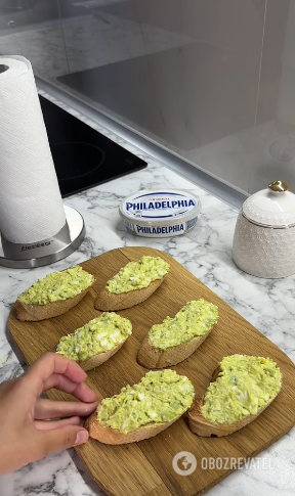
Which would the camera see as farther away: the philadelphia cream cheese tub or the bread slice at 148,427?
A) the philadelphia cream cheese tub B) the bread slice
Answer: A
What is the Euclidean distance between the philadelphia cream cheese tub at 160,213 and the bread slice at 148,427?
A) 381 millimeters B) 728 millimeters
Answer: A
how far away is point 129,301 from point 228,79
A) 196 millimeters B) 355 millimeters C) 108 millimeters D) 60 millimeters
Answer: B
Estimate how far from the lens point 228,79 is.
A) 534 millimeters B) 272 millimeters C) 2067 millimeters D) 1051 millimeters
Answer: D
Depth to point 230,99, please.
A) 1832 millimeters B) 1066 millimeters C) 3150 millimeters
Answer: B
